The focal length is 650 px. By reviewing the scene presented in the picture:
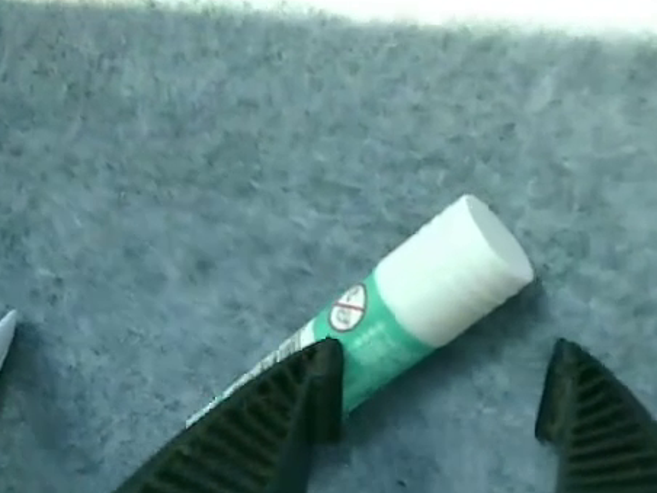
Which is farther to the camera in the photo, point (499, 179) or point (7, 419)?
point (7, 419)

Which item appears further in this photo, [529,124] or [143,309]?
[143,309]

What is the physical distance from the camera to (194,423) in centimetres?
10.3

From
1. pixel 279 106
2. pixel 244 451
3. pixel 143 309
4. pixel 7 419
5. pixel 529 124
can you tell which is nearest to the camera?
pixel 244 451

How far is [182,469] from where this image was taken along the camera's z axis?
0.094 metres

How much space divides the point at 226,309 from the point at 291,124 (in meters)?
0.046

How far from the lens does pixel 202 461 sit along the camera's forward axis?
0.313 ft

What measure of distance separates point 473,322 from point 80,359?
0.113 meters

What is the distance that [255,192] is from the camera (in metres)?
0.152

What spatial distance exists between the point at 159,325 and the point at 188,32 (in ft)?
0.237

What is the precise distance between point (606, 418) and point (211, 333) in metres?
0.093

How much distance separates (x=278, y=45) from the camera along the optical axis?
0.489 ft

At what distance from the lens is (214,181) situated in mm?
159

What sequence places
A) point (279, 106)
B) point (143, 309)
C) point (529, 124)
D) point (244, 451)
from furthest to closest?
1. point (143, 309)
2. point (279, 106)
3. point (529, 124)
4. point (244, 451)

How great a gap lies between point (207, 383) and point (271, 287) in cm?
3.0

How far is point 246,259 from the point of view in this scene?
153 mm

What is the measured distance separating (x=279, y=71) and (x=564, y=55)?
0.064 metres

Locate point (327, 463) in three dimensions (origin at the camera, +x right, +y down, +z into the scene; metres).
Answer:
(0.000, 0.046, 0.142)

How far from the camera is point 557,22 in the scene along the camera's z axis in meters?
0.115

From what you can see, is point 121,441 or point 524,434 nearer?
point 524,434

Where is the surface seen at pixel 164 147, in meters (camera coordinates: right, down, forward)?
(-0.040, -0.025, 0.167)

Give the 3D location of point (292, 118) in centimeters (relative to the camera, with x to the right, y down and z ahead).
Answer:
(-0.8, -2.9, 14.7)

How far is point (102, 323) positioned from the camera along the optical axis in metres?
0.178
